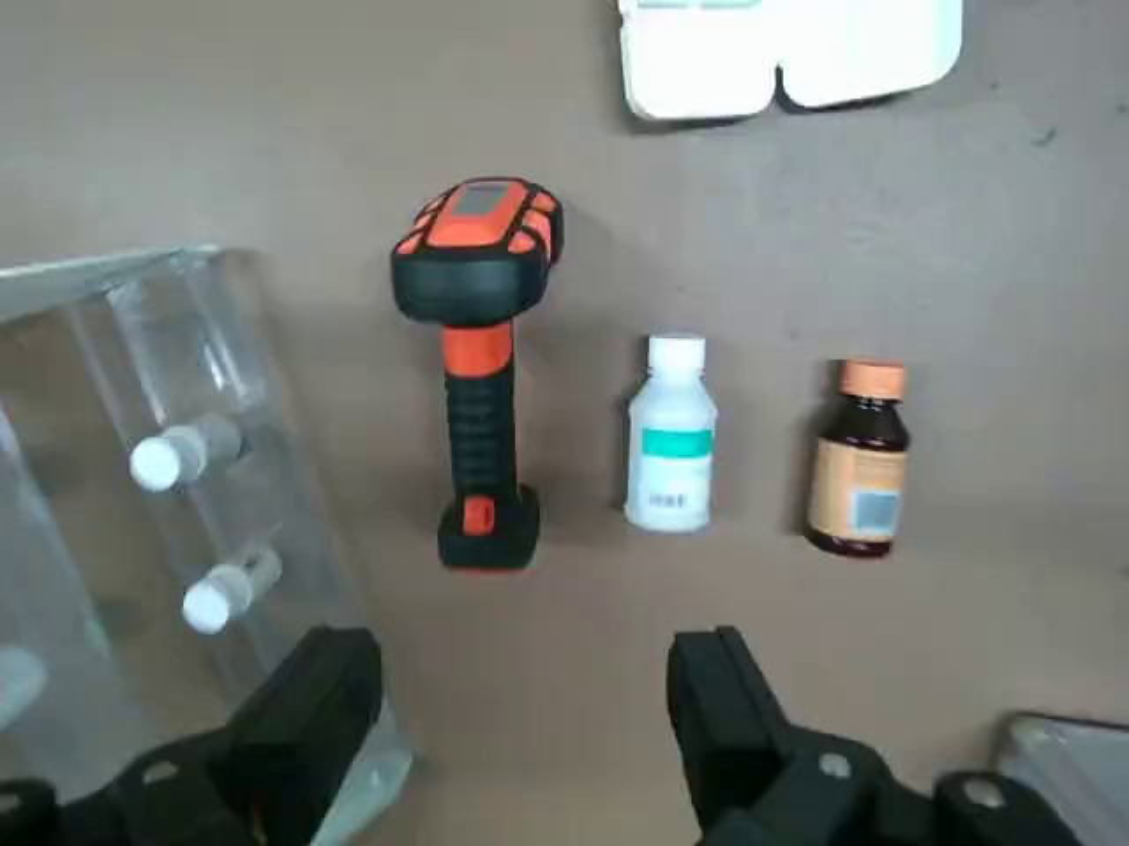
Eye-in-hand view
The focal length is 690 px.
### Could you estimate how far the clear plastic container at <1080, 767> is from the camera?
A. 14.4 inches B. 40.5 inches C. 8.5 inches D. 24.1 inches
A. 14.4 inches

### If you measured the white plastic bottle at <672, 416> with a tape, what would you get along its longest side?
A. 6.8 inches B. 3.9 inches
B. 3.9 inches

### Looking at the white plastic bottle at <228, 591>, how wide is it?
1.2 inches

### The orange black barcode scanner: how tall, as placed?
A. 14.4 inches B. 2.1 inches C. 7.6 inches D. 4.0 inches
D. 4.0 inches

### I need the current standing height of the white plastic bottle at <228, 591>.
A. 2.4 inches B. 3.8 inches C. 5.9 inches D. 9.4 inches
A. 2.4 inches

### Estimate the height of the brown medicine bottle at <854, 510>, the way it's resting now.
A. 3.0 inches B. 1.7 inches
B. 1.7 inches

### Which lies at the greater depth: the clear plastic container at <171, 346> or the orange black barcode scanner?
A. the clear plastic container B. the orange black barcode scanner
A. the clear plastic container

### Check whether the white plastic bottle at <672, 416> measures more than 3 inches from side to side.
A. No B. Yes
A. No

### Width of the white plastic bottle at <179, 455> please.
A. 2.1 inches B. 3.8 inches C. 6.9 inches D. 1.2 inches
D. 1.2 inches

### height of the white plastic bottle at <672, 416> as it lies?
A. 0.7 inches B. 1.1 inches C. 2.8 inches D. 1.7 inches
D. 1.7 inches

